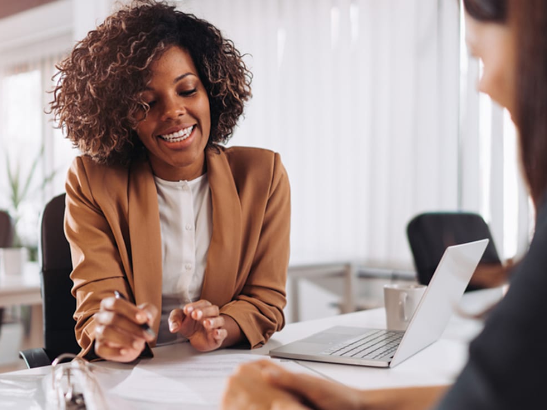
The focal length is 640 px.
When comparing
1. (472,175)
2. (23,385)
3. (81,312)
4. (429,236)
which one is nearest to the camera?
(23,385)

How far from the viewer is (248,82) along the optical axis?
1.69 metres

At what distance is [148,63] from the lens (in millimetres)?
1322

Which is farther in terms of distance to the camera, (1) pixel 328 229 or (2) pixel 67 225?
(1) pixel 328 229

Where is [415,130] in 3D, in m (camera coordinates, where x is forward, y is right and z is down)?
(3.23, 0.71, -0.38)

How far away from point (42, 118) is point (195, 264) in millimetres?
4436

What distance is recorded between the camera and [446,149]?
3142 millimetres

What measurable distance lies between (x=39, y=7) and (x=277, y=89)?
101 inches

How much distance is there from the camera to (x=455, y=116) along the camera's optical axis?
3.11 meters

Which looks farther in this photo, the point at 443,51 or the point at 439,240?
the point at 443,51

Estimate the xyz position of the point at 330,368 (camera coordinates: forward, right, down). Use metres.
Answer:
(1.06, 0.09, 0.27)

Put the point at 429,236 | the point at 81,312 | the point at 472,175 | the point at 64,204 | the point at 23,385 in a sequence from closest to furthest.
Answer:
the point at 23,385
the point at 81,312
the point at 64,204
the point at 429,236
the point at 472,175

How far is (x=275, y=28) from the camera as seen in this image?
12.6ft

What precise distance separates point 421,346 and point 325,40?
2.68 meters

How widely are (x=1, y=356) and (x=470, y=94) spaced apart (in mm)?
3215

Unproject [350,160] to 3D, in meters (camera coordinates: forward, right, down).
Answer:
(3.51, 0.42, -0.24)

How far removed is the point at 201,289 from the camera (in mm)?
1393

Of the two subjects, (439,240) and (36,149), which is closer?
(439,240)

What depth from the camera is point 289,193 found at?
149 cm

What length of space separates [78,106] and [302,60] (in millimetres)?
2445

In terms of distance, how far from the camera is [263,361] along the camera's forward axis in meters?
0.75

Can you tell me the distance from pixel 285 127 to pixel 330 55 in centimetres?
51

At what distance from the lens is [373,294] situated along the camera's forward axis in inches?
136
